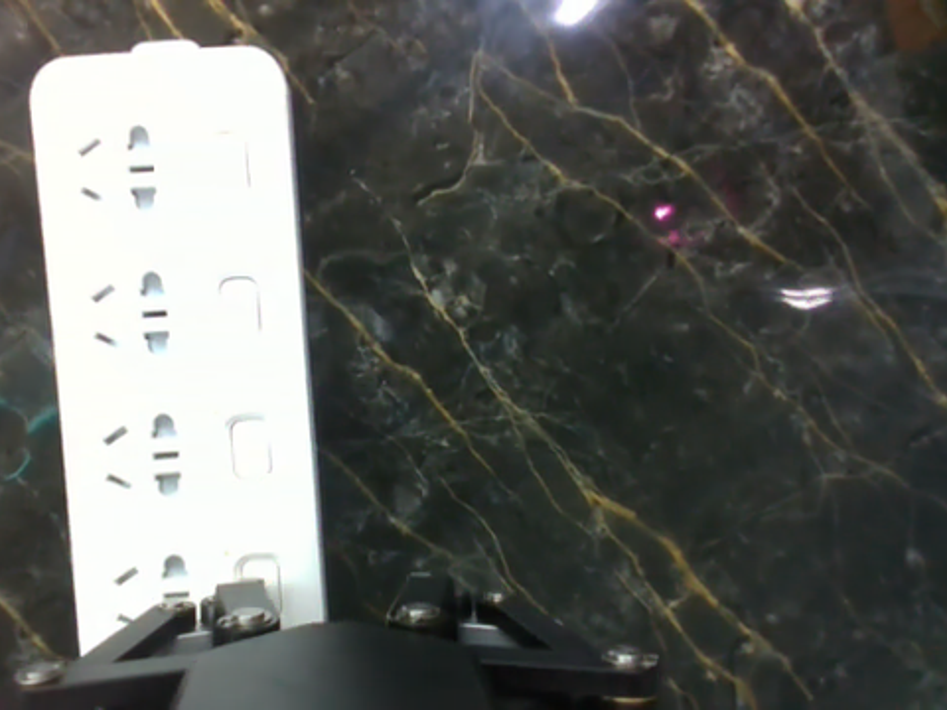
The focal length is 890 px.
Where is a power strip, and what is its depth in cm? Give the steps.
Pixel: (160, 119)
Edge pixels: (57, 352), (302, 330)
Size in pixels = √((302 − 57)² + (352 − 330)²) = 246 px
True size ≈ 7.0 cm
Distance = focal length × true size ÷ size in pixels = 890 × 7.0 ÷ 246 = 25.3 cm
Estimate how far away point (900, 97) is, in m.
0.28
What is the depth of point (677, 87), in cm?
27.5
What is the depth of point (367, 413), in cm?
28.1
